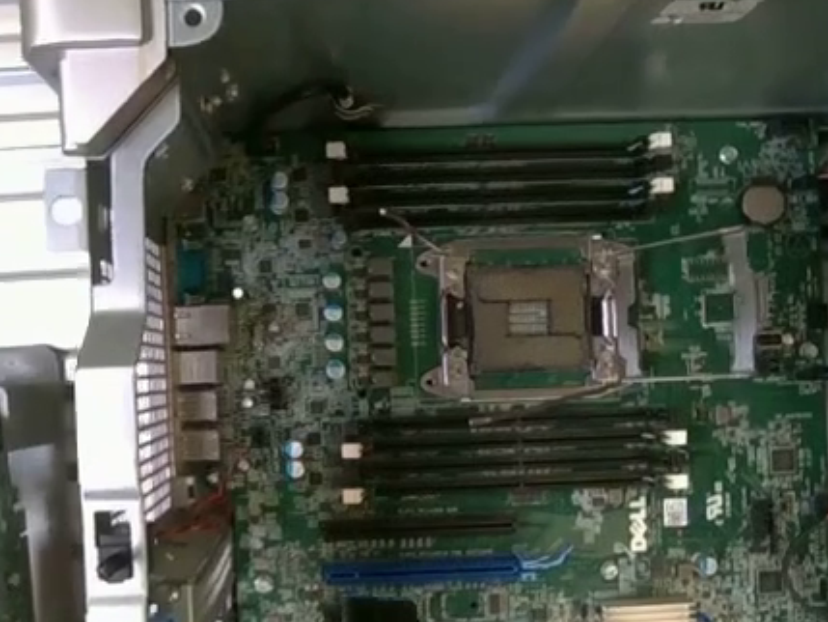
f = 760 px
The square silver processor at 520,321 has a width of 3.4 inches.
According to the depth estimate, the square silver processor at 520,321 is 14.0 inches from the camera.
